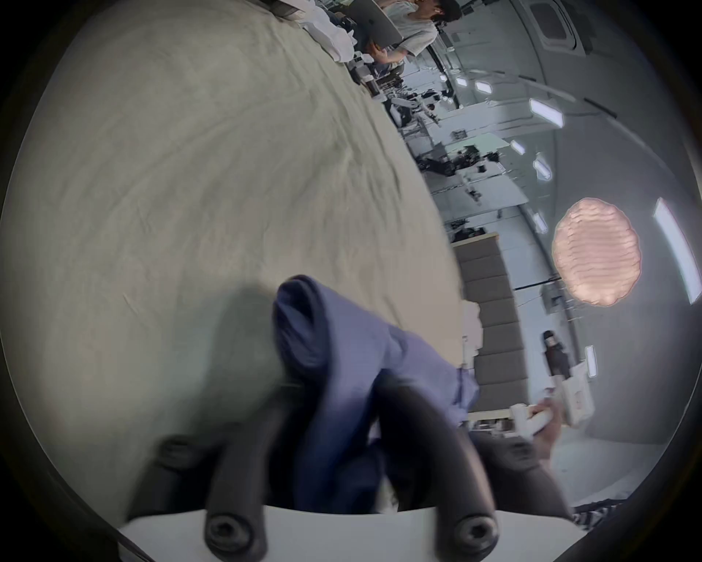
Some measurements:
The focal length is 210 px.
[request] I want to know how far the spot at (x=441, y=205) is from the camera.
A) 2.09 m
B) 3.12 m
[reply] B) 3.12 m
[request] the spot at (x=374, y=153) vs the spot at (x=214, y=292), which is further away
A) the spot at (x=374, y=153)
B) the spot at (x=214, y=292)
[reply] A) the spot at (x=374, y=153)
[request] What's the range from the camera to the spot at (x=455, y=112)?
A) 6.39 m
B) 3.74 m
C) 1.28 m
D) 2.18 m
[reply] B) 3.74 m
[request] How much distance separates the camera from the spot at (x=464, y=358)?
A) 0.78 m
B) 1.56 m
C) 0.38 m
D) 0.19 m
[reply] A) 0.78 m
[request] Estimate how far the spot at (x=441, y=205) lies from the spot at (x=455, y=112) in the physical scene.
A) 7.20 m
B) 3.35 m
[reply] B) 3.35 m
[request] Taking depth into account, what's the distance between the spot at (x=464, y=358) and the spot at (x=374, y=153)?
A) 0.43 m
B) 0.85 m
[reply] B) 0.85 m
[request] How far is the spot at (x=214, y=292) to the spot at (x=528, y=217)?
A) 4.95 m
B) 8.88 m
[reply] B) 8.88 m
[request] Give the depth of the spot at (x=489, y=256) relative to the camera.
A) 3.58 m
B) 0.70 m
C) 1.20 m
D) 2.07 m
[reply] C) 1.20 m
